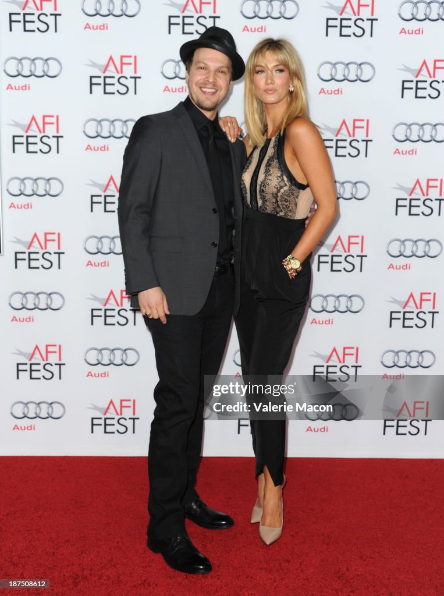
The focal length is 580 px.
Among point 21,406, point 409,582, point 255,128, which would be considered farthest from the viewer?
point 21,406

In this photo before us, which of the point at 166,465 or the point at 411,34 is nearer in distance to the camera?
the point at 166,465

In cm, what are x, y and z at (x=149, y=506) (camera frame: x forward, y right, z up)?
(261, -32, -94)

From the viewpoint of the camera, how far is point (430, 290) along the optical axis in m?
3.54

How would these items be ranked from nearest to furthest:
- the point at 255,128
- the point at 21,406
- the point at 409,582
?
the point at 409,582 < the point at 255,128 < the point at 21,406

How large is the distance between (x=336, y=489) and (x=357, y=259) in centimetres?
134

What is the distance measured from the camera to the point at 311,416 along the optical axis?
3.68 meters

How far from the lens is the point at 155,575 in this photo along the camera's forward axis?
243cm

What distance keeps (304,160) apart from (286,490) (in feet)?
5.91

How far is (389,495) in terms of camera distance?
318cm

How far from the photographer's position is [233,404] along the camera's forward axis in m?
3.68

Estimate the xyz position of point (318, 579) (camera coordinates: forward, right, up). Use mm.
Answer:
(2420, 403, -1174)

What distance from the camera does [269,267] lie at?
268 cm

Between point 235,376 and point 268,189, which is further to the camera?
point 235,376

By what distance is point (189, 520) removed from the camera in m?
2.88

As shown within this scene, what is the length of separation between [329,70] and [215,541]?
2571mm

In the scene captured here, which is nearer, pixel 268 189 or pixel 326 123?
pixel 268 189

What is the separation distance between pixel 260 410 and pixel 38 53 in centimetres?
230

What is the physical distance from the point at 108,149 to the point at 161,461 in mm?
1793

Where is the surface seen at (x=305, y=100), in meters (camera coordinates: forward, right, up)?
(2.72, 0.39, 0.93)

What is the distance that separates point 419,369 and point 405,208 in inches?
39.7

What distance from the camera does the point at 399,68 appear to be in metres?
3.29

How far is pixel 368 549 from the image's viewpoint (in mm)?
2639
